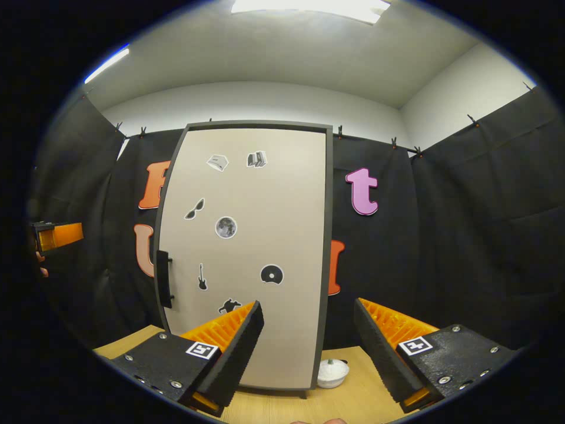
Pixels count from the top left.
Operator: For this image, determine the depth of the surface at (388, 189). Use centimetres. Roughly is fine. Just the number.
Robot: 92
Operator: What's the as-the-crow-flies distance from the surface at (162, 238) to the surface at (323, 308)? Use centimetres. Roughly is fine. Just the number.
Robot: 39
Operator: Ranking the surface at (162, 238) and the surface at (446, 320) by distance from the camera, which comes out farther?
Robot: surface at (446, 320)
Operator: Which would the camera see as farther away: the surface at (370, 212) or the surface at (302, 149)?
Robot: surface at (370, 212)
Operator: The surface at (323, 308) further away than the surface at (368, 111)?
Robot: no
